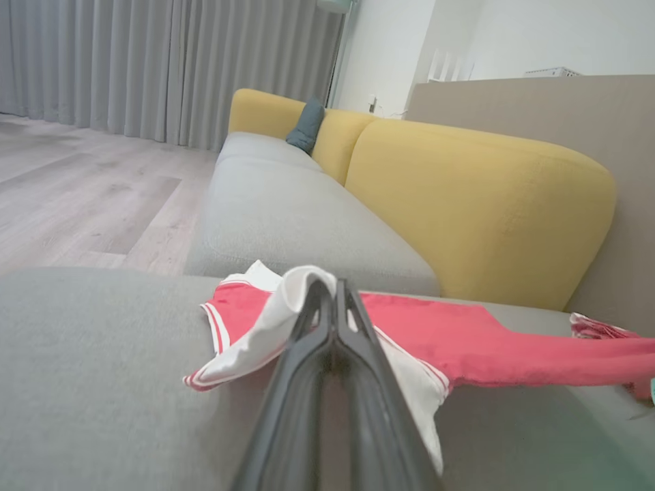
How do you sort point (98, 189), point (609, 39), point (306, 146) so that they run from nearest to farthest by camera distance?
1. point (609, 39)
2. point (98, 189)
3. point (306, 146)

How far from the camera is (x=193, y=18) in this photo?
3191 millimetres

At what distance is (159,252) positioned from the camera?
1.290 metres

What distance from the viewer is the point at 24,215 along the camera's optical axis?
1.321m

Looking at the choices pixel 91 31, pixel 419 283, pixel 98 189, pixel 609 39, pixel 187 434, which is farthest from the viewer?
pixel 91 31

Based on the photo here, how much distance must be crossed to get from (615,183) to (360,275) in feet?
2.146

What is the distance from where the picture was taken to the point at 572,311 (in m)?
0.820

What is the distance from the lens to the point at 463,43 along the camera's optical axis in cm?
186.6

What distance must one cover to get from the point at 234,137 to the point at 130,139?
1.547 m

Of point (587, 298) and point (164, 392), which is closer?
point (164, 392)

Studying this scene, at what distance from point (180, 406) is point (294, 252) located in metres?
0.448

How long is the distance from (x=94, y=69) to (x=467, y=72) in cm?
328.9

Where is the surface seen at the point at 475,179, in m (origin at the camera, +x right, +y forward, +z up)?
(0.358, 0.805, 0.159)

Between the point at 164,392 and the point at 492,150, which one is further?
the point at 492,150

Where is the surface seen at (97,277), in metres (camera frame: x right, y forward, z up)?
(-0.295, 0.423, -0.042)

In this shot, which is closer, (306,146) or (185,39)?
(306,146)

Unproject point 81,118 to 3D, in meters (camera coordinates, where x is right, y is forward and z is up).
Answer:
(-2.408, 3.253, 1.249)

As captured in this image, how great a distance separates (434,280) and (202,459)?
2.229ft

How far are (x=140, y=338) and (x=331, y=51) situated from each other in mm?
3910

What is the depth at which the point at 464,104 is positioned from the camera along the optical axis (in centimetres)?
139.8

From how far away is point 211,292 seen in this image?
43.5cm

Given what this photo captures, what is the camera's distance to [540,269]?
0.743 m

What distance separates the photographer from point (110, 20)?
9.930 feet
